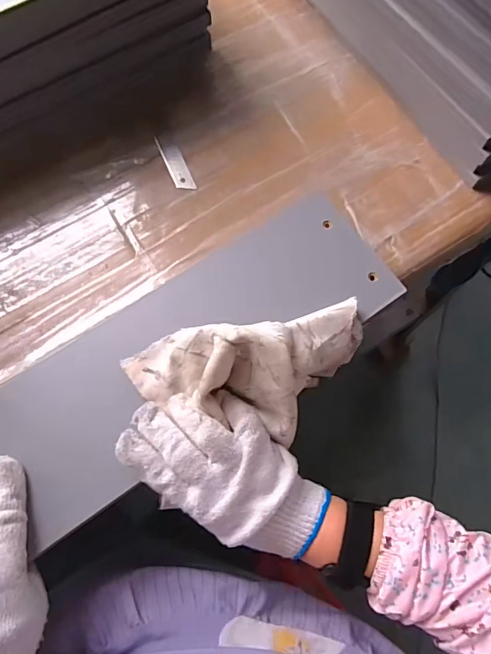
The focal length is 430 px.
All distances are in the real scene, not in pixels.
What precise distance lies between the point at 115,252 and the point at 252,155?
0.166m

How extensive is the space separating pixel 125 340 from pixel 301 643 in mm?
391

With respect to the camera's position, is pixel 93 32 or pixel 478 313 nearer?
pixel 93 32

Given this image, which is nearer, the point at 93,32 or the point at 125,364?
the point at 125,364

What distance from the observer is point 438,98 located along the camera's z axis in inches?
16.97

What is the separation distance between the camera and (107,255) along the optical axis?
1.330 ft

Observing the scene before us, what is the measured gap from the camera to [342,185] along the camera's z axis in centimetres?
43.2

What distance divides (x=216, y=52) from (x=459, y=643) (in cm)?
58.0

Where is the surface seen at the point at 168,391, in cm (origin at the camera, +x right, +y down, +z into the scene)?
(-6.1, 5.3, 33.4)

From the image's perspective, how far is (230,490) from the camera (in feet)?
0.977

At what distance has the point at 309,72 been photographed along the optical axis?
1.587 feet

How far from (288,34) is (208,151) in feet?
0.580

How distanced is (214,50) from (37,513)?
55.7cm

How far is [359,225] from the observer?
412 millimetres

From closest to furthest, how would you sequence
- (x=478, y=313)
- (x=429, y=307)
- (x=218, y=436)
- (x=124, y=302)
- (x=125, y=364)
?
(x=218, y=436)
(x=125, y=364)
(x=124, y=302)
(x=429, y=307)
(x=478, y=313)

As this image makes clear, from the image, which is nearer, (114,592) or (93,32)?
(114,592)

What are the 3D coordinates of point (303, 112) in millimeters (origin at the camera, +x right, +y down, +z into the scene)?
(60, -216, 466)

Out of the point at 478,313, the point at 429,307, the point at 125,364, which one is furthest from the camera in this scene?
the point at 478,313

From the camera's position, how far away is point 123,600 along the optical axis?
13.66 inches

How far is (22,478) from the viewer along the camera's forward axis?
311 millimetres

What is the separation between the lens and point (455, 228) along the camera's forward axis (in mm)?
422

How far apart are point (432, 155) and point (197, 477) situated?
38.6 cm

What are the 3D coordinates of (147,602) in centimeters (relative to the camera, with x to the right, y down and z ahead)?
(-8.6, 24.2, 35.0)
